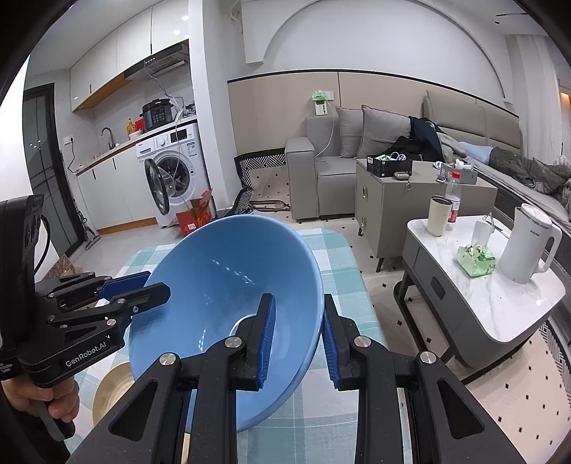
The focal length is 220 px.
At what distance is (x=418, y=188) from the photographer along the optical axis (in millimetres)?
778

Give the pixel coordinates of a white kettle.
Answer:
[527,246]

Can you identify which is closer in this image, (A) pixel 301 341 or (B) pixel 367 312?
(A) pixel 301 341

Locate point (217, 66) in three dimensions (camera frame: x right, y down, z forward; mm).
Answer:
(-660, -1522, 1284)

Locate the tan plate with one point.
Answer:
(110, 392)

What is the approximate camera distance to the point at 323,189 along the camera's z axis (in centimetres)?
142.2

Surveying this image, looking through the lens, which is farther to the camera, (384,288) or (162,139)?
(162,139)

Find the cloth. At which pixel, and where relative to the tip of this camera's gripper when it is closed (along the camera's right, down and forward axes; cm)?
(339,271), offset (9.1, 1.4, 33.0)

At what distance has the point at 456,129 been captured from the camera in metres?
1.588

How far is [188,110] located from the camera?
4.436 ft

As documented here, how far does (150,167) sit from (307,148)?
4.036ft

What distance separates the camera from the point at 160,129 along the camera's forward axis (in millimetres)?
1329

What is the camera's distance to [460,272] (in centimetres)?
51.7

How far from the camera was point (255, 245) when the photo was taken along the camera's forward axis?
0.585 ft

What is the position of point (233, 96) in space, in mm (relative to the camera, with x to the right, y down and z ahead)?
(-592, -1424, 1651)

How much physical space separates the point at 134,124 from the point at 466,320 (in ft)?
9.598

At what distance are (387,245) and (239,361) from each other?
3.209ft

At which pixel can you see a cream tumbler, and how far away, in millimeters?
(438, 216), 635 millimeters

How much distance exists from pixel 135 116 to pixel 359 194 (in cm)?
251.2

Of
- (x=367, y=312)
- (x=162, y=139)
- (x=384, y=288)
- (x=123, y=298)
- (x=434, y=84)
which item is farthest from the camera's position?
(x=434, y=84)

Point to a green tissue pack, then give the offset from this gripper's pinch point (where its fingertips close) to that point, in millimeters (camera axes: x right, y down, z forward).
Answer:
(476, 258), offset (531, -3, 352)

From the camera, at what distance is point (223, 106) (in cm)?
154.6

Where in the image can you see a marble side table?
(506, 306)
